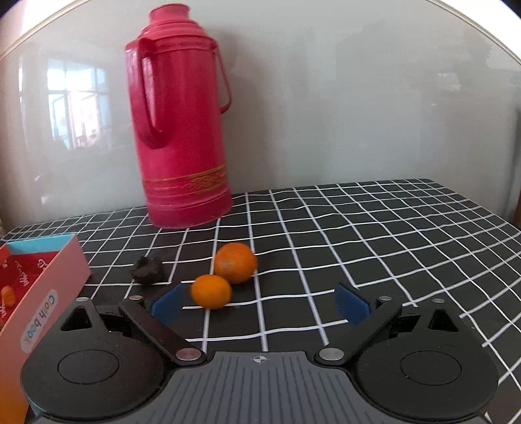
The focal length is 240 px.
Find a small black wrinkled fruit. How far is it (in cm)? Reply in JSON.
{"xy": [148, 270], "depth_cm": 22.9}
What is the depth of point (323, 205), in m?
0.384
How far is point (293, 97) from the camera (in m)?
0.421
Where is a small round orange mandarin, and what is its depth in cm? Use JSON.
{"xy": [211, 291], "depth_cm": 18.9}
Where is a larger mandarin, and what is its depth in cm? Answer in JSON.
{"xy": [235, 262], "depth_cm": 21.7}
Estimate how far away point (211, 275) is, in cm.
20.1
